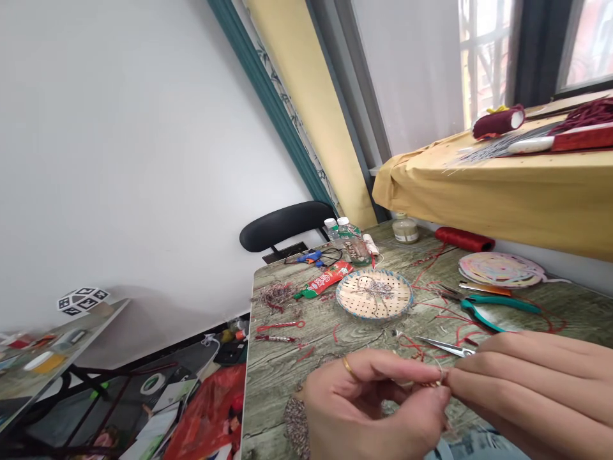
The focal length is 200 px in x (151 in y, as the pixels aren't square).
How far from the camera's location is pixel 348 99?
2.107ft

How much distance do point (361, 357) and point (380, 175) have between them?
68.3 centimetres

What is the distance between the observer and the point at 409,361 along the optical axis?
11.5 cm

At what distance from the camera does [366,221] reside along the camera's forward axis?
855 millimetres

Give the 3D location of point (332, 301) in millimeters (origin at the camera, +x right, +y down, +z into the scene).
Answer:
(70, 257, 544)

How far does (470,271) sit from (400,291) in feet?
0.57

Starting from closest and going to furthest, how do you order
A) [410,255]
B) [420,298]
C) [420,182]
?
[420,298]
[420,182]
[410,255]

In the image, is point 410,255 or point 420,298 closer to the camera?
point 420,298

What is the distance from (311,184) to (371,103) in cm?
44.2

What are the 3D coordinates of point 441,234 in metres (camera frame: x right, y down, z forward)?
(0.408, 0.016, 0.595)

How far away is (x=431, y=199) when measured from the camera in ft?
1.69

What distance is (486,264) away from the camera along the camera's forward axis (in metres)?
0.47

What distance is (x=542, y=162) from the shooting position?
0.30 m

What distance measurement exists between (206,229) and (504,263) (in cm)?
115.2

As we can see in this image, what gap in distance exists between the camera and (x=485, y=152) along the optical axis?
43.0 centimetres

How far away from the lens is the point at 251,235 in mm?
918

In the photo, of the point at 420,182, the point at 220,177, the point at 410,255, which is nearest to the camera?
the point at 420,182

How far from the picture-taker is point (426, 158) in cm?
55.0

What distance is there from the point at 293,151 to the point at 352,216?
42.9cm

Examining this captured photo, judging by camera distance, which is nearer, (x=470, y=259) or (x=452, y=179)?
(x=452, y=179)

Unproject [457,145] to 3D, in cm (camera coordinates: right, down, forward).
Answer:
(45.4, -33.8, 59.1)

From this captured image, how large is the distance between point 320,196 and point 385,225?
0.34 m

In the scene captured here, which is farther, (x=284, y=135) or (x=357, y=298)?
(x=284, y=135)
